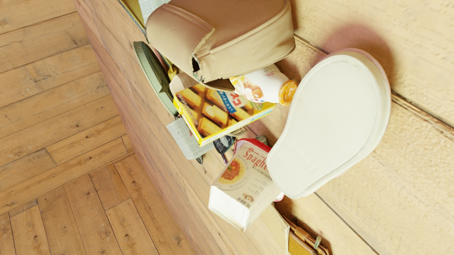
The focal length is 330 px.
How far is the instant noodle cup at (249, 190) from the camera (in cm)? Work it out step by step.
Edge pixels: (270, 147), (226, 221)
Actual span ≈ 14.9 cm
Apparent span = √((270 − 226)² + (221 − 147)²) = 86 px
Depth = focal length × actual span / apparent span = 330 × 14.9 / 86 = 57.2 cm
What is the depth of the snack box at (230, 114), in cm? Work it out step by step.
Edge pixels: (199, 145), (275, 104)
Actual span ≈ 13.7 cm
Apparent span = √((275 − 199)² + (145 − 104)²) = 86 px
Depth = focal length × actual span / apparent span = 330 × 13.7 / 86 = 52.6 cm
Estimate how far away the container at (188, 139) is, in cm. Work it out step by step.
Edge pixels: (176, 117), (201, 155)
Actual span ≈ 12.4 cm
Apparent span = √((201 − 176)² + (155 − 117)²) = 45 px
Depth = focal length × actual span / apparent span = 330 × 12.4 / 45 = 90.9 cm
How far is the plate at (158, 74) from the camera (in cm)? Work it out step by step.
Edge pixels: (136, 41), (178, 114)
Actual span ≈ 22.9 cm
Apparent span = √((178 − 136)² + (114 − 41)²) = 84 px
Depth = focal length × actual span / apparent span = 330 × 22.9 / 84 = 90.0 cm
